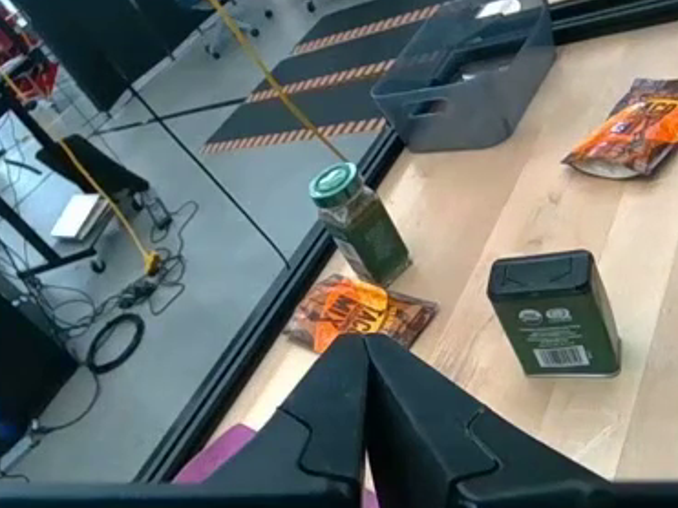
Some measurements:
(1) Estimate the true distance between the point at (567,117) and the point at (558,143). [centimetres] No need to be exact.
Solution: 4
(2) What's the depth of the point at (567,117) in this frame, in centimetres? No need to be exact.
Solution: 59
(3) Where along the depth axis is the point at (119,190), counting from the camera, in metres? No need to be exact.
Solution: 3.32
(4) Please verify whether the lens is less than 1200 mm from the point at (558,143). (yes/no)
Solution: yes
